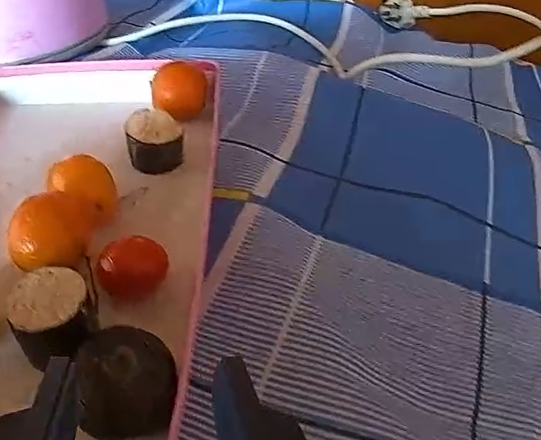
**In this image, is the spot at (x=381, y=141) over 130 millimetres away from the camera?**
yep

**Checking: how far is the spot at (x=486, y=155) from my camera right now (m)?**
0.321 metres

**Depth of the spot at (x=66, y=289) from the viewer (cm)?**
17.9 centimetres

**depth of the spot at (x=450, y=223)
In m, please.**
0.281 metres

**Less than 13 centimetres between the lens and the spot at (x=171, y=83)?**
nope

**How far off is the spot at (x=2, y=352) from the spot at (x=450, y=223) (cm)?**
24.2 centimetres

